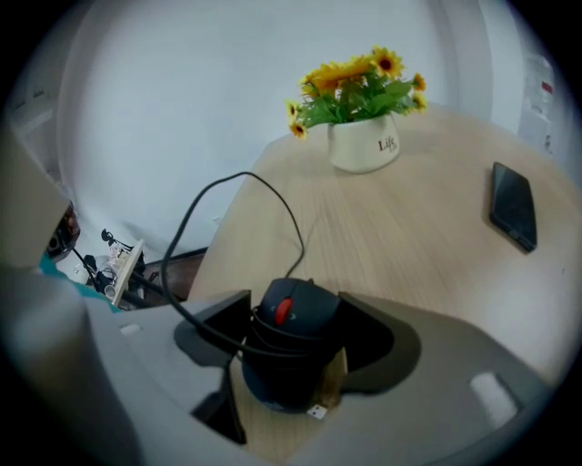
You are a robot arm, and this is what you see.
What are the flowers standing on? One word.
Table
how far away is pixel 213,202 from the camera in this shot
(in millimeters)
1044 millimetres
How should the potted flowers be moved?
Grip the pot gently by its sides and keep it upright.
is pixel 350,219 closer than 79 millimetres to the camera
True or false?
False
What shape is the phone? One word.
Rectangular
